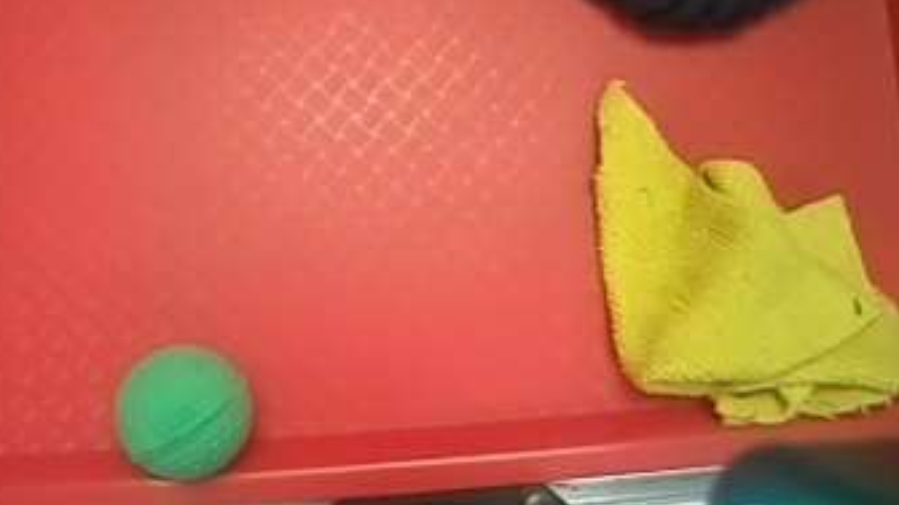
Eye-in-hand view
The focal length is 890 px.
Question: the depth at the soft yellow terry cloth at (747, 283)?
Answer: Depth: 26.9 centimetres.

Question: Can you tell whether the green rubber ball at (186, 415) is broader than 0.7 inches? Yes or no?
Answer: Yes.

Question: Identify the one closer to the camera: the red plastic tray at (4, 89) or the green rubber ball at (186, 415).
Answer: Should be the green rubber ball.

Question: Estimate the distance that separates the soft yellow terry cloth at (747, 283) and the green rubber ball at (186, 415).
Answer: About 17.2 centimetres.

